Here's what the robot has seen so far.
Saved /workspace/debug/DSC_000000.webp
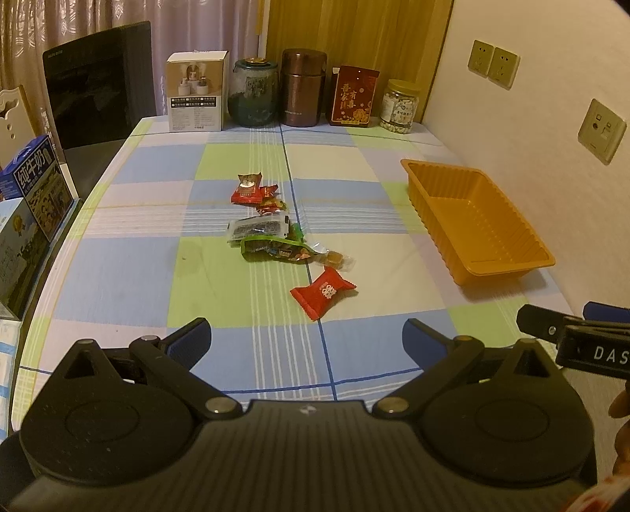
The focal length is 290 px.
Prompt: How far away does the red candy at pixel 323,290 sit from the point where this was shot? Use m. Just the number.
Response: 0.335

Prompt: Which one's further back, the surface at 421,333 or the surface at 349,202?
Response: surface at 349,202

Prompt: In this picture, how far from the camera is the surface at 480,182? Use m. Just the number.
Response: 0.522

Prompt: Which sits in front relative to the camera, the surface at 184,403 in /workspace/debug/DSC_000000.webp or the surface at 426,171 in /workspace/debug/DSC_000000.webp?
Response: surface at 184,403 in /workspace/debug/DSC_000000.webp

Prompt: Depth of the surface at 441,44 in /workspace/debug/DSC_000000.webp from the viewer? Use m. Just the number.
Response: 0.642

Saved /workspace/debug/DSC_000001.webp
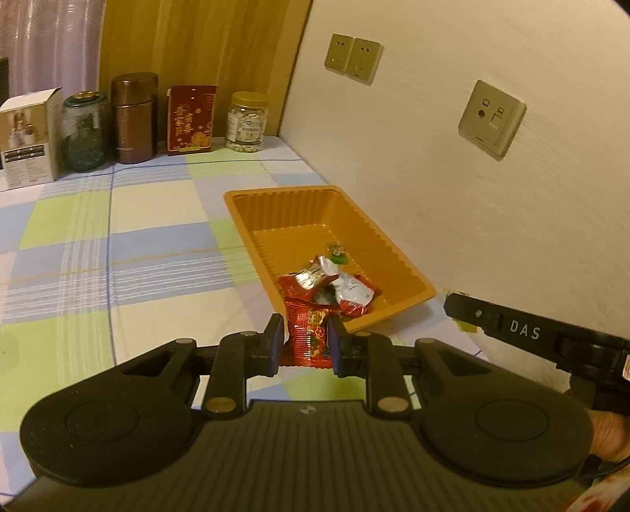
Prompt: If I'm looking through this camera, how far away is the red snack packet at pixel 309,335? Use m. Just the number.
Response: 0.146

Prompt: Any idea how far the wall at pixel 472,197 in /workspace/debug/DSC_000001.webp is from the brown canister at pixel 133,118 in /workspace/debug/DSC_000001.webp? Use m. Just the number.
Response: 0.643

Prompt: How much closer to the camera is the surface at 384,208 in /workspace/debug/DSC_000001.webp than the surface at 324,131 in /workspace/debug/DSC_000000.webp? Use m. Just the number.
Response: 0.163

